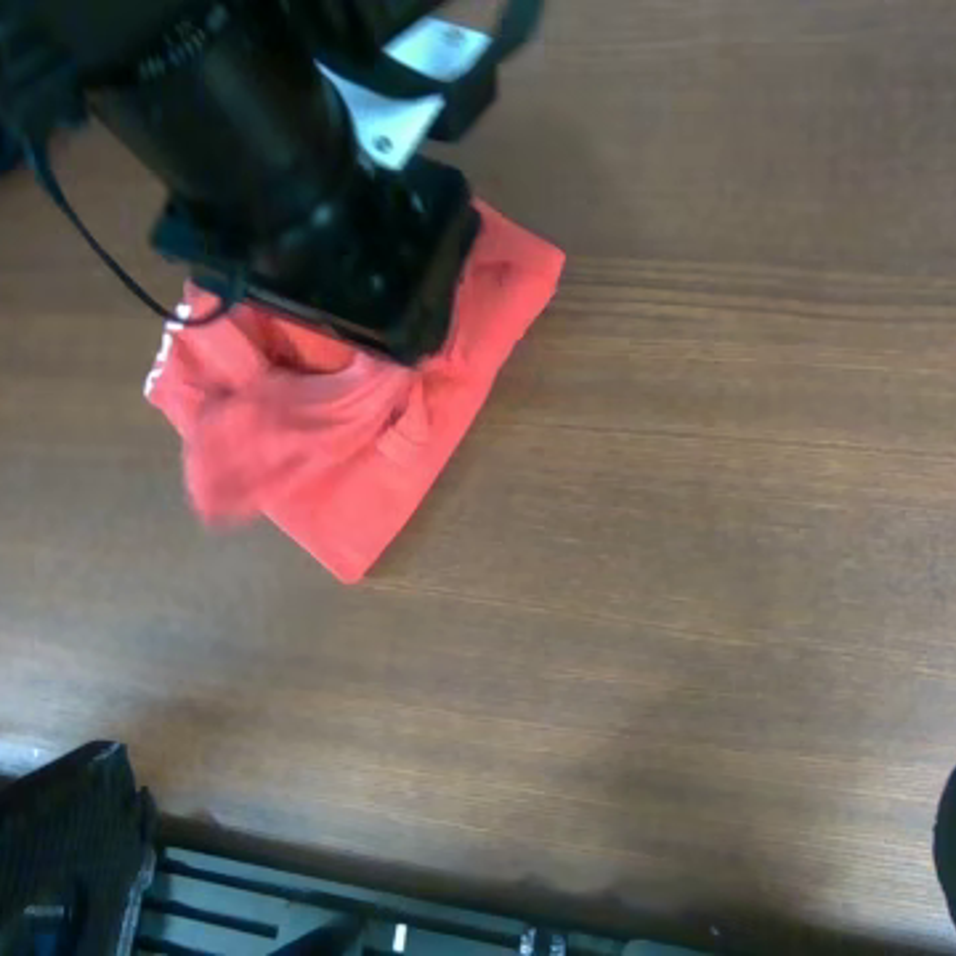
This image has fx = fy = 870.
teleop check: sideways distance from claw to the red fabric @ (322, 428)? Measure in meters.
left: 0.120 m
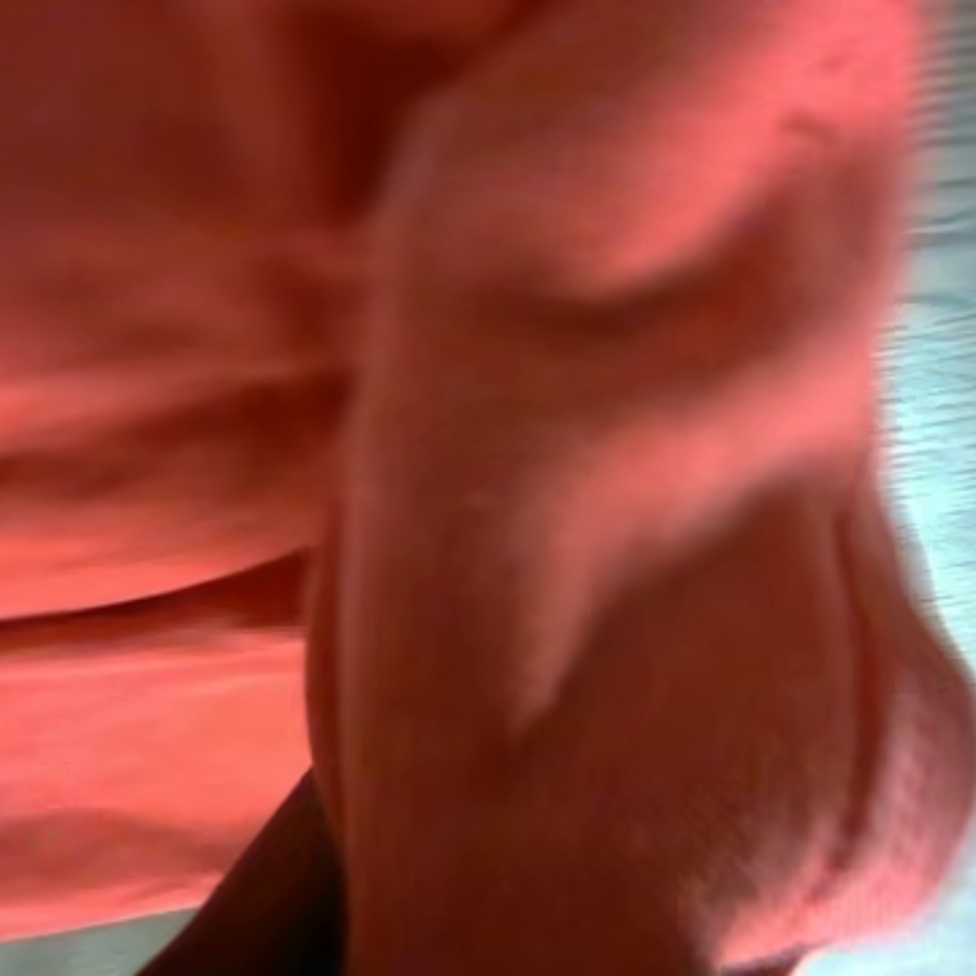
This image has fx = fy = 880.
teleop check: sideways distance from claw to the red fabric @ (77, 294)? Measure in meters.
left: 0.046 m
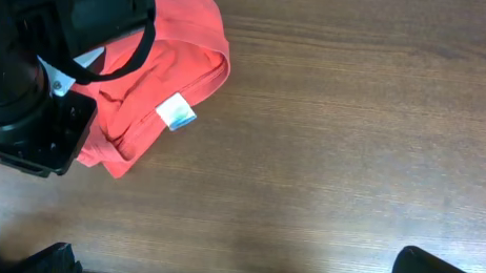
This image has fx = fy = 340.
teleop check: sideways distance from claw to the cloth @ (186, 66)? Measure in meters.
left: 0.057 m
